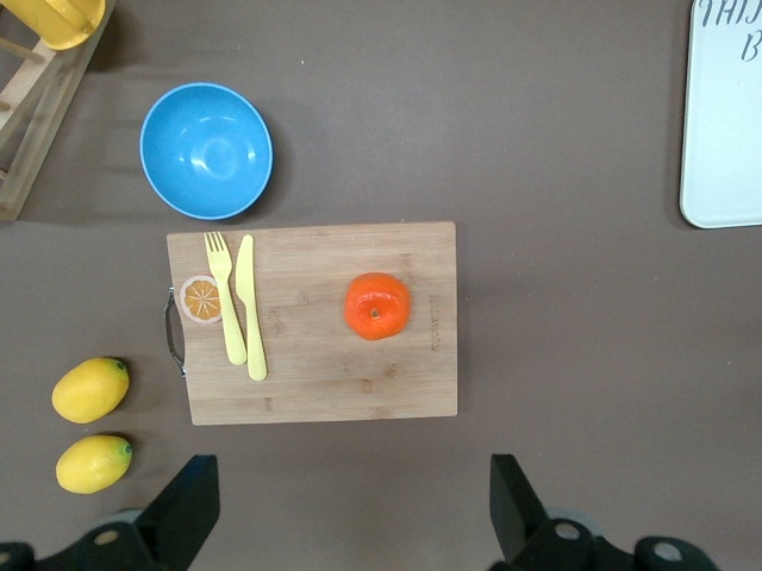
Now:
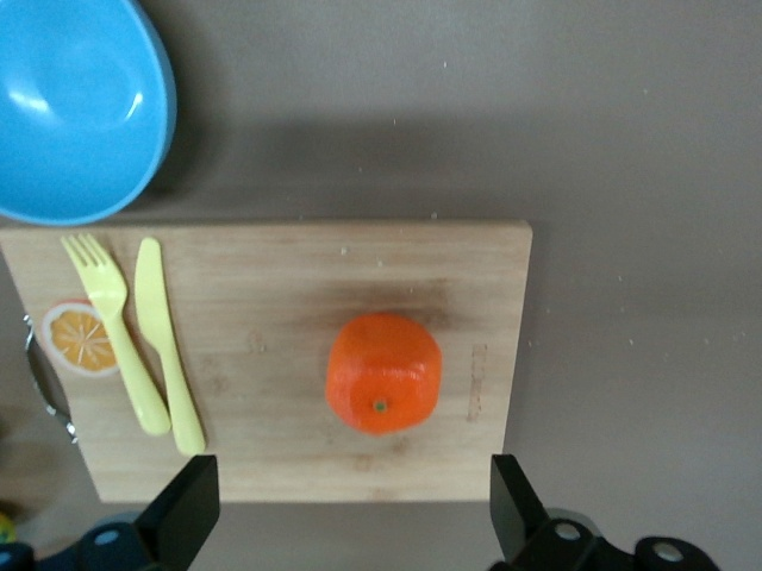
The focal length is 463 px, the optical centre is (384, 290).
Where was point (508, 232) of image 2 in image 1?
[442, 225]
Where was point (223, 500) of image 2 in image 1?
[274, 422]
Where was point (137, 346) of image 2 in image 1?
[233, 302]
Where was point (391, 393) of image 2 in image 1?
[380, 305]
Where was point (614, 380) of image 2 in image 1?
[523, 322]
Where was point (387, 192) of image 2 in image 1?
[376, 208]
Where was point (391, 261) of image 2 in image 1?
[379, 244]
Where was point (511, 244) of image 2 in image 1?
[444, 231]
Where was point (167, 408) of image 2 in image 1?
[245, 346]
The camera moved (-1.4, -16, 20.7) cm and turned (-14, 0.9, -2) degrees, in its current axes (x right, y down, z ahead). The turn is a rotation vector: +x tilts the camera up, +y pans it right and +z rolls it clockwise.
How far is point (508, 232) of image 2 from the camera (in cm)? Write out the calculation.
Match in image 1: (442, 225)
Lens distortion: small
Corrected for the turn = (442, 225) rotated by (14, -0.9, 2) degrees = (443, 105)
Parallax in y = 105 − 232 = -127 px
Pixels from centre = 105 − 290 = -185 px
Depth = (focal length × move down − pixels from centre × move ahead) / parallax = (463 × (-16) − (-185) × 20.7) / (-127) = (-7408 − (-3829.5)) / (-127) = -3578.5 / (-127) = 28.2 cm
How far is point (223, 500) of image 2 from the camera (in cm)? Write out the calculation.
Match in image 1: (274, 422)
Lens distortion: small
Corrected for the turn = (274, 422) rotated by (14, -0.9, 2) degrees = (268, 302)
Parallax in y = 302 − 500 = -198 px
Pixels from centre = 302 − 290 = 12 px
Depth = (focal length × move down − pixels from centre × move ahead) / parallax = (463 × (-16) − 12 × 20.7) / (-198) = (-7408 − 248.4) / (-198) = -7656.4 / (-198) = 38.7 cm
